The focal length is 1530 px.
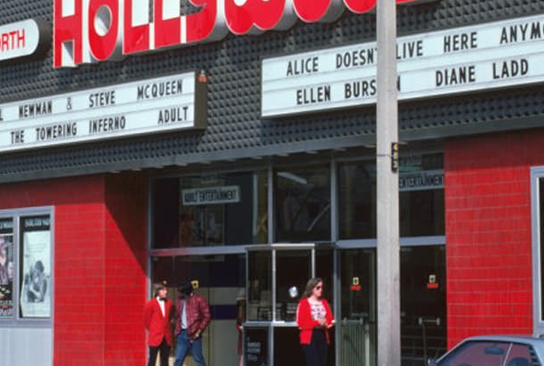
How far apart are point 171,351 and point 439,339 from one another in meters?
6.75

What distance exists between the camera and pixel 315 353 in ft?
71.8

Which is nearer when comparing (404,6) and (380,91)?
(380,91)

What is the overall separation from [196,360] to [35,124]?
6419 millimetres

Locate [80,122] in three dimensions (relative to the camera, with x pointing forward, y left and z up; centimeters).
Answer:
(2838, 354, 112)

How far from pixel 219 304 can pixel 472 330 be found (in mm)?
7402

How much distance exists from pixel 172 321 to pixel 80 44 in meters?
5.65

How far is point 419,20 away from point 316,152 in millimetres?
3191

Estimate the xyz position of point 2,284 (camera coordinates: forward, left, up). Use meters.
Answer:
(30.66, 5.33, -1.99)

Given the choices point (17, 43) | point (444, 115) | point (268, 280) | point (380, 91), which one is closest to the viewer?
point (380, 91)

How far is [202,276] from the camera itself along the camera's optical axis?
27.5 metres

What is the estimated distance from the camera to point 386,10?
58.1 ft

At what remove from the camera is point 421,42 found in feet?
70.8

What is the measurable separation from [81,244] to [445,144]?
9.43m

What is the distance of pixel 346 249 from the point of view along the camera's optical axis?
79.1 ft

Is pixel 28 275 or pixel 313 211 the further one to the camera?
pixel 28 275

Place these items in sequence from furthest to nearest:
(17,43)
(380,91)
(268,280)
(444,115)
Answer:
(17,43), (268,280), (444,115), (380,91)

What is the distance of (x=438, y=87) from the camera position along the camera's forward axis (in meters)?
21.2

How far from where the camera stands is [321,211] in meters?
24.7

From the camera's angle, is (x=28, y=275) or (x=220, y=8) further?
(x=28, y=275)

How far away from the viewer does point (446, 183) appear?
2128cm

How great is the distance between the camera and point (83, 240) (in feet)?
93.3

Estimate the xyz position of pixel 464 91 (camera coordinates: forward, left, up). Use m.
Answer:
(20.75, -2.63, 1.25)
